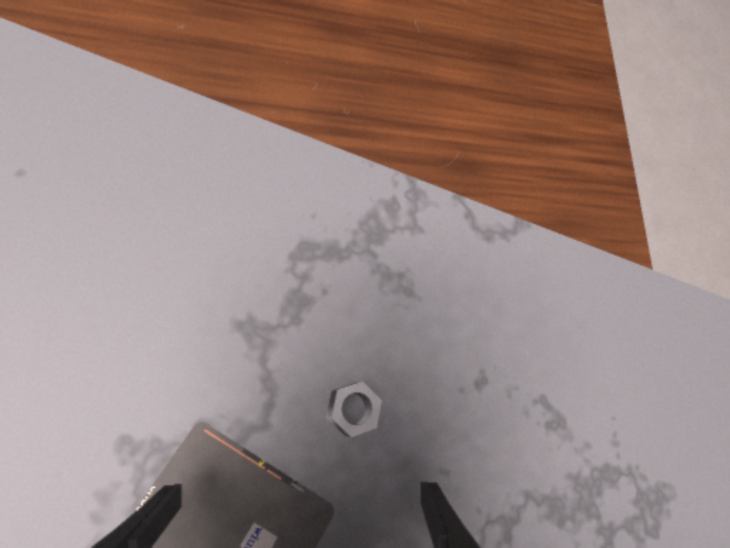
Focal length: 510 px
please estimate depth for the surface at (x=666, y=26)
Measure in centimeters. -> around 140.1 cm
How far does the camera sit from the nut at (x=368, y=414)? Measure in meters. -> around 0.175 m
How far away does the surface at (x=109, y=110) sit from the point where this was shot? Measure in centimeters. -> around 18.0 cm
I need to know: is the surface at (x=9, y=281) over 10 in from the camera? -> no
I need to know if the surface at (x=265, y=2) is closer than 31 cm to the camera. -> yes
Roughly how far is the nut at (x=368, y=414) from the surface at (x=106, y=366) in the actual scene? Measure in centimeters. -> around 8.6 cm
